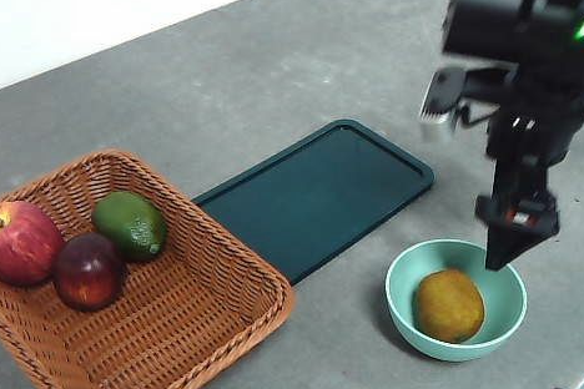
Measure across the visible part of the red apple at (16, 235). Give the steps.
Real size ≈ 7.3 cm
Opposite edges: (0, 279), (29, 202)
Apparent size = √((29 − 0)² + (279 − 202)²) = 82 px
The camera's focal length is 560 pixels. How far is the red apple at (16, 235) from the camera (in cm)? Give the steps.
Distance = focal length × real size ÷ apparent size = 560 × 7.3 ÷ 82 = 49.9 cm
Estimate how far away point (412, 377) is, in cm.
49.5
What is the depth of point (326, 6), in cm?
94.8
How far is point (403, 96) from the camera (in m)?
0.78
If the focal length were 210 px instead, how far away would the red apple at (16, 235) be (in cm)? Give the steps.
Distance = focal length × real size ÷ apparent size = 210 × 7.3 ÷ 82 = 18.7 cm
